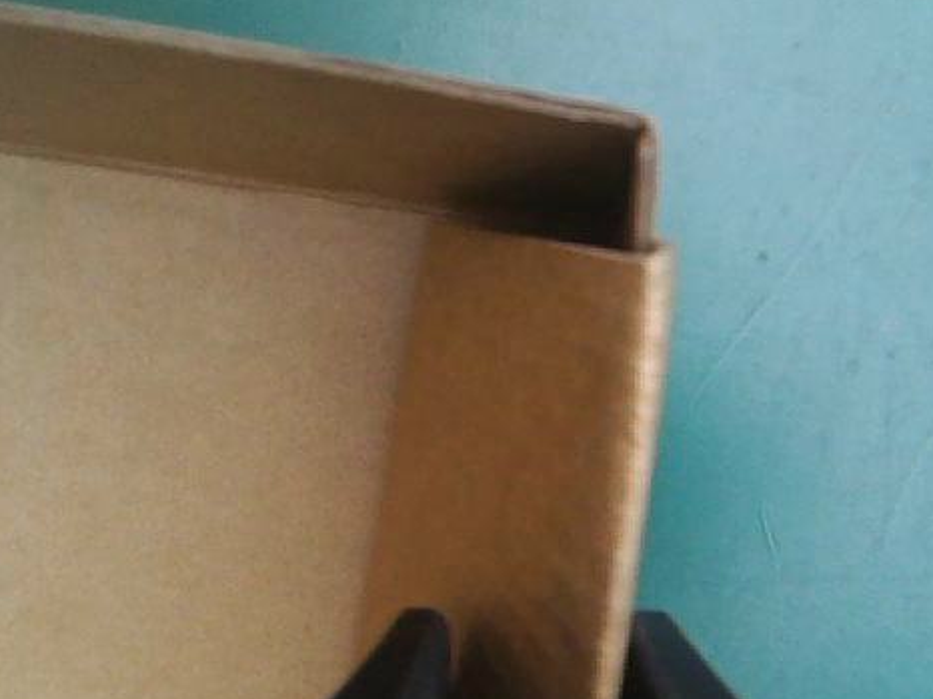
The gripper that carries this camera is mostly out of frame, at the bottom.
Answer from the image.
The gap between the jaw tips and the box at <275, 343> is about 8.5 cm.
